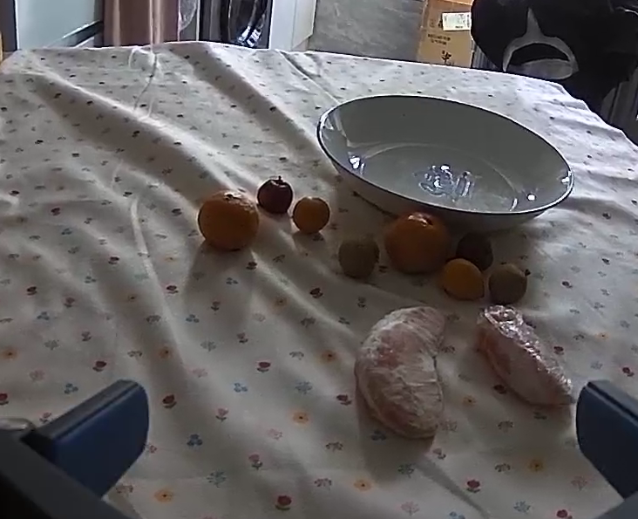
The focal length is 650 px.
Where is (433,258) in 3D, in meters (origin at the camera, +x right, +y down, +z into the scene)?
(0.073, 0.000, 0.410)

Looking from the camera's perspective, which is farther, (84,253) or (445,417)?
(84,253)

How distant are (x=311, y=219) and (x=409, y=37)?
8.798ft

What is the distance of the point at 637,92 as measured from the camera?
1438 mm

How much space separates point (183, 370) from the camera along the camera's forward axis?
1.071 feet

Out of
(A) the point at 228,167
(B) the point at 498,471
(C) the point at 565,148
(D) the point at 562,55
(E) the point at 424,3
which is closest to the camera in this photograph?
(B) the point at 498,471

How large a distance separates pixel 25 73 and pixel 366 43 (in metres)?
2.587

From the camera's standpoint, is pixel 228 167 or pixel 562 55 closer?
pixel 228 167

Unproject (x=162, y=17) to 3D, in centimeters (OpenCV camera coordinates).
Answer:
(-39.2, -59.1, 148.8)

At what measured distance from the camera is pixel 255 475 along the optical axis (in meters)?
0.281

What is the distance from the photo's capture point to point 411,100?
576mm

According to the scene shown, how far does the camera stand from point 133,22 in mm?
1409

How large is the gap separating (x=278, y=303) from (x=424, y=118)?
0.893ft

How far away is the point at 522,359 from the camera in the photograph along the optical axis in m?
0.334

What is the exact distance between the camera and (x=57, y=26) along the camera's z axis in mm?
1201

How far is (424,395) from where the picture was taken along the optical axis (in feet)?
1.045

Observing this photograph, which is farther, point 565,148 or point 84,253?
point 565,148

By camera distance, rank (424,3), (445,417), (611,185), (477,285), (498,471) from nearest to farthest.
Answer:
1. (498,471)
2. (445,417)
3. (477,285)
4. (611,185)
5. (424,3)

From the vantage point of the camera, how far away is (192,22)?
1771 mm

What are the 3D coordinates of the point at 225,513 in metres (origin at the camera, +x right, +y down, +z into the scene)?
(-0.041, 0.109, 0.263)

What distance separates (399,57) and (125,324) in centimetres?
282.2

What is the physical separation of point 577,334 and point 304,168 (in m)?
0.253

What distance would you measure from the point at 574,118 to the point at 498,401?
47.7 centimetres
